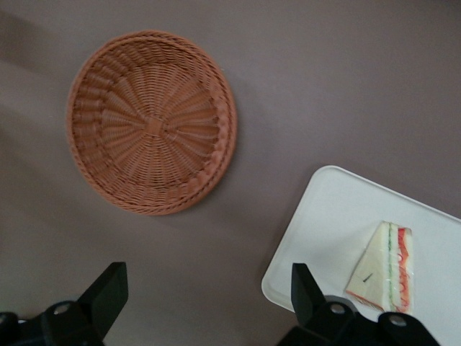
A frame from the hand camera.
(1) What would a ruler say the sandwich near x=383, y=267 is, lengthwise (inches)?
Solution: 5.3
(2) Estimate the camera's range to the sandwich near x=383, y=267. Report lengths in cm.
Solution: 41.8
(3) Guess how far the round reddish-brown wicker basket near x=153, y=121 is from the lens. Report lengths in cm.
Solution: 48.7
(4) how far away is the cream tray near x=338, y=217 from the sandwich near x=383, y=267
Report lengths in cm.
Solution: 9.9
